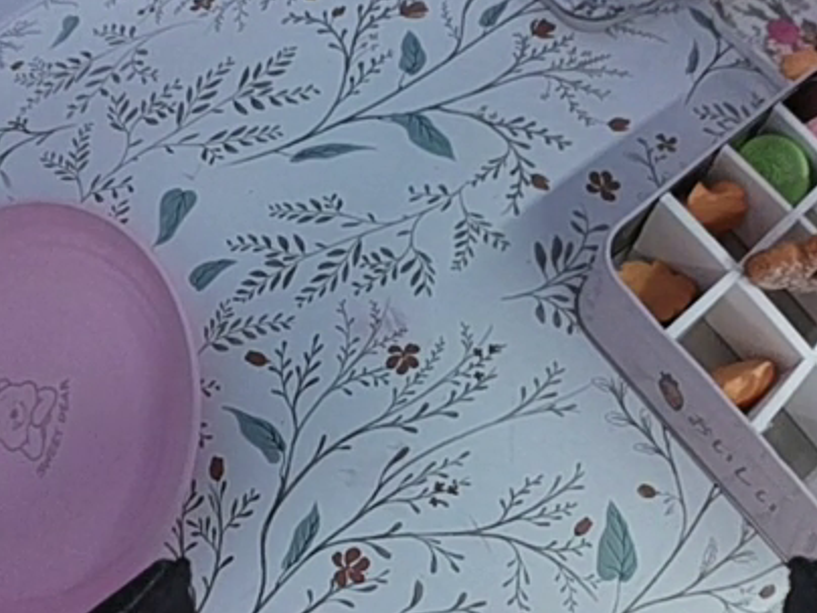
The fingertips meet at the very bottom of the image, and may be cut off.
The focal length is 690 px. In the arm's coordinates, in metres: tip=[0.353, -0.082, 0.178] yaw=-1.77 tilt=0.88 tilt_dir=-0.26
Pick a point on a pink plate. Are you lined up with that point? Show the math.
Pink plate: pixel (23, 395)
Going straight down, the gripper lands at: (457, 578)
Gap right in the picture ≈ -0.200 m
Gap up in the picture ≈ 0.061 m
Picture right, in the arm's axes = (cos(yaw), sin(yaw)) = (cos(-1.77), sin(-1.77)) = (-0.198, -0.980)
Picture up, in the arm's axes = (-sin(yaw), cos(yaw)) = (0.980, -0.198)
Move = gap right × picture right + gap up × picture up = -0.200 × (-0.198, -0.980) + 0.061 × (0.980, -0.198) = (0.099, 0.184) m
Target = tip + move = (0.353, -0.082) + (0.099, 0.184) = (0.452, 0.102) m
Distance to move = √(0.099² + 0.184²) = 0.209 m
Lined up (within 0.02 m)? 0.209 ≥ 0.02, so no
